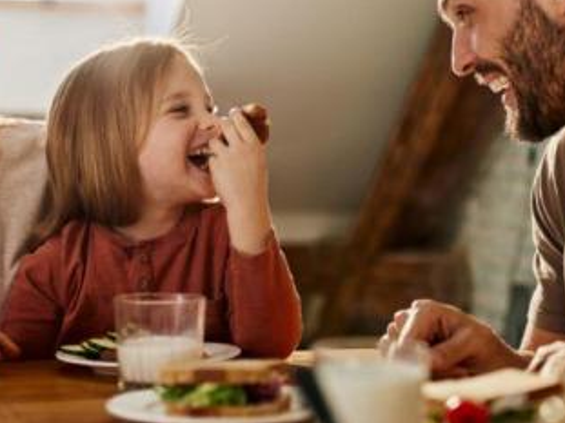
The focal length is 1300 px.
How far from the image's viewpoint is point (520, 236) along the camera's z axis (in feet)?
17.5

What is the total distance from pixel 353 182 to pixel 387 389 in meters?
4.61

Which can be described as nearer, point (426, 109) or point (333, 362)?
point (333, 362)

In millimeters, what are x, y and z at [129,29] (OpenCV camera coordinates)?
(-608, -723, 5162)

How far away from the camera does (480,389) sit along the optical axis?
4.81ft

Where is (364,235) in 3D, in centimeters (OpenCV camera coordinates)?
(36, 10, 571)

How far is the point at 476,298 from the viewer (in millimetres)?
5706

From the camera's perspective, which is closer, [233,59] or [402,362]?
[402,362]

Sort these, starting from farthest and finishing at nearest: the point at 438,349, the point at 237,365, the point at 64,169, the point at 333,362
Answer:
the point at 64,169, the point at 438,349, the point at 237,365, the point at 333,362

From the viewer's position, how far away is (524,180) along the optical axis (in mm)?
5253

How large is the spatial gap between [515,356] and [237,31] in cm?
313

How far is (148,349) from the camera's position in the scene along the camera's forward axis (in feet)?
5.42

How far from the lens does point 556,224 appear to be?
244 cm

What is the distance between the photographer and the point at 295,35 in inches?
196

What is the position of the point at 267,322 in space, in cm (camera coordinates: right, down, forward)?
(-2, 18, 212)

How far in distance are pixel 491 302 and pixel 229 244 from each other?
3.38 m

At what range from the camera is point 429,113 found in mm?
5180

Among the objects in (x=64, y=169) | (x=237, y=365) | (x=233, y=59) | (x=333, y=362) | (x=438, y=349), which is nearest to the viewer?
(x=333, y=362)

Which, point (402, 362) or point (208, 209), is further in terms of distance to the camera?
point (208, 209)

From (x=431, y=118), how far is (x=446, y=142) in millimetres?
159

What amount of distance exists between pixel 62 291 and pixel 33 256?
0.28 feet

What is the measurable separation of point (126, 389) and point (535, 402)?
520 mm

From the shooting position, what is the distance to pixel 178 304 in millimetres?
1648
